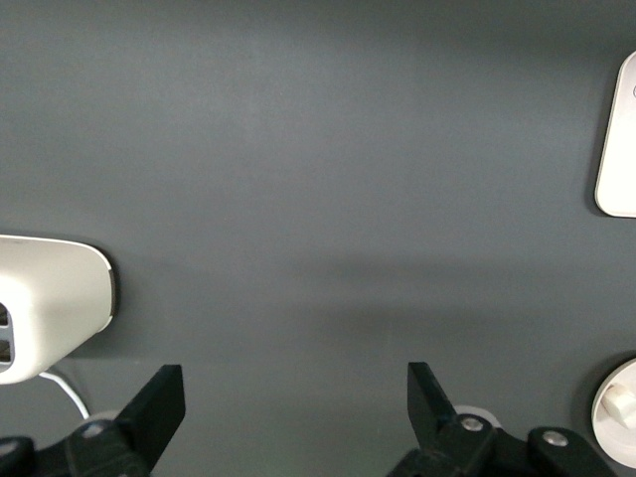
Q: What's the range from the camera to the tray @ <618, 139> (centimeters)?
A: 50.7 centimeters
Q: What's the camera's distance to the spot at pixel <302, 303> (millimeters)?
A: 557 millimeters
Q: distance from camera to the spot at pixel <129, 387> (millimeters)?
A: 582 millimeters
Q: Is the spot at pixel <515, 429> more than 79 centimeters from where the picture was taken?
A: no
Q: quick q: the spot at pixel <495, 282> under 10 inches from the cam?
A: no
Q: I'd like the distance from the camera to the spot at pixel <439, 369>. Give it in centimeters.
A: 57.9 centimeters
